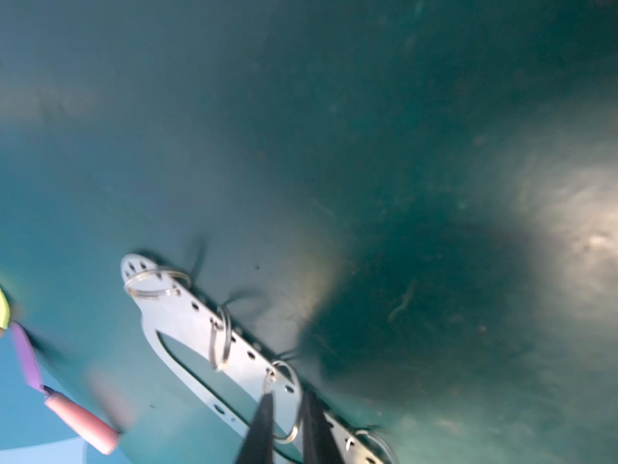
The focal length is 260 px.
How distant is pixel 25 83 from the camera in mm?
92

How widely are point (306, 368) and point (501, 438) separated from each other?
0.189 ft

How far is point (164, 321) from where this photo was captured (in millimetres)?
121

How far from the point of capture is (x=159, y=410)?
19.3cm

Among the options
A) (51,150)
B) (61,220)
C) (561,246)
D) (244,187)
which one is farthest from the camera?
(61,220)

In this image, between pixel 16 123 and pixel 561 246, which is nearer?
pixel 561 246

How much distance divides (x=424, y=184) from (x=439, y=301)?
0.086 ft

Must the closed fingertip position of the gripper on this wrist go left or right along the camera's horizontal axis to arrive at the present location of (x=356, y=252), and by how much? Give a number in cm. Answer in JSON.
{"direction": "right", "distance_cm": 2.1}

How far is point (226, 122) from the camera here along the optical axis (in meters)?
0.066

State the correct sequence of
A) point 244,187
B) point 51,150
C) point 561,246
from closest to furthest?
point 561,246 < point 244,187 < point 51,150

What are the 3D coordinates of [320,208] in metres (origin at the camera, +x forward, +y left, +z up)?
(0.065, -0.002, 0.005)

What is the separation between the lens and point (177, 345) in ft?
0.423

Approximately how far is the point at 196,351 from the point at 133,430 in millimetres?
279

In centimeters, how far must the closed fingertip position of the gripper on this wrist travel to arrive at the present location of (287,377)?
1.0

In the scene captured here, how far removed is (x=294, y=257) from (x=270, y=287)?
0.016 meters

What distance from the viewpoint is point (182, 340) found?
0.397 ft

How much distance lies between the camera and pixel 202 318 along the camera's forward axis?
0.104m

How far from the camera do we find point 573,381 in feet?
0.190

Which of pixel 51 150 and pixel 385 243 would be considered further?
pixel 51 150

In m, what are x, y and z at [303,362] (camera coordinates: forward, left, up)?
(0.092, 0.002, -0.045)

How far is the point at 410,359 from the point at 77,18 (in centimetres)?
12.8

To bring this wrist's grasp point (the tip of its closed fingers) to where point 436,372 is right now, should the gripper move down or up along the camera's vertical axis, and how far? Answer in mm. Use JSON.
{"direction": "up", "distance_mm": 23}

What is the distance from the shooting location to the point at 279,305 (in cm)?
8.5

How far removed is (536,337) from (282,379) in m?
0.078

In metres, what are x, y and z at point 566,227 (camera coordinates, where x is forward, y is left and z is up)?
(0.049, -0.043, 0.000)

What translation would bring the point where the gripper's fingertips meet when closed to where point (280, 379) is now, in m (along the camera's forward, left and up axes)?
(0.009, 0.002, 0.005)

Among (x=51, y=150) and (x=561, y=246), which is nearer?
(x=561, y=246)
